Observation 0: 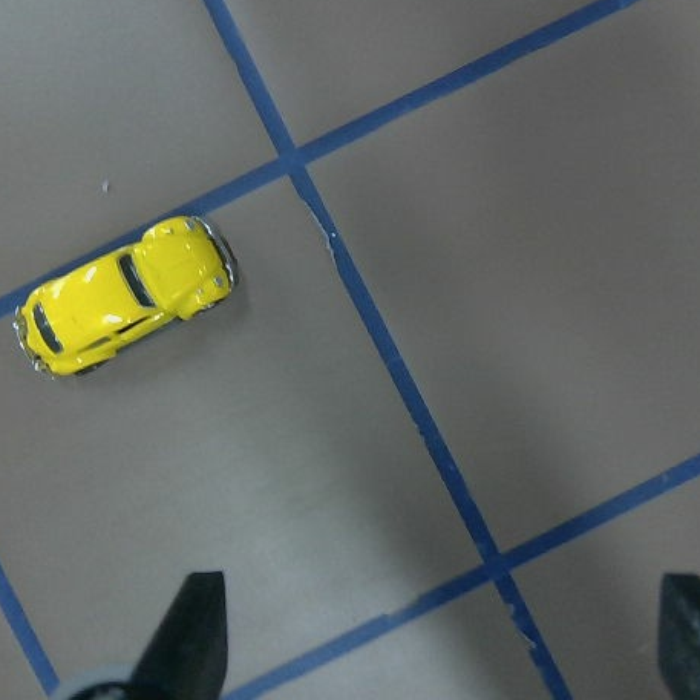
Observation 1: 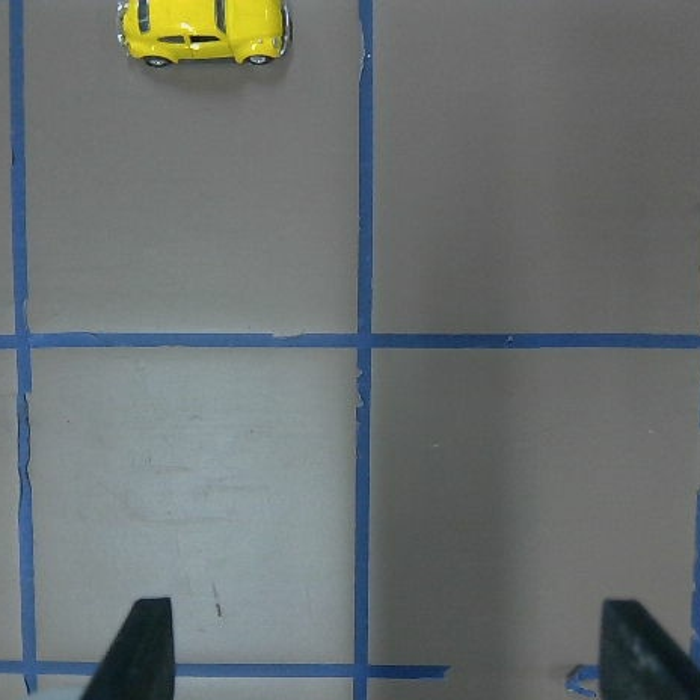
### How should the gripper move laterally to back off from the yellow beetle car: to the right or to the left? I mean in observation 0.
right

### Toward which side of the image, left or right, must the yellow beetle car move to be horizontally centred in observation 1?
right

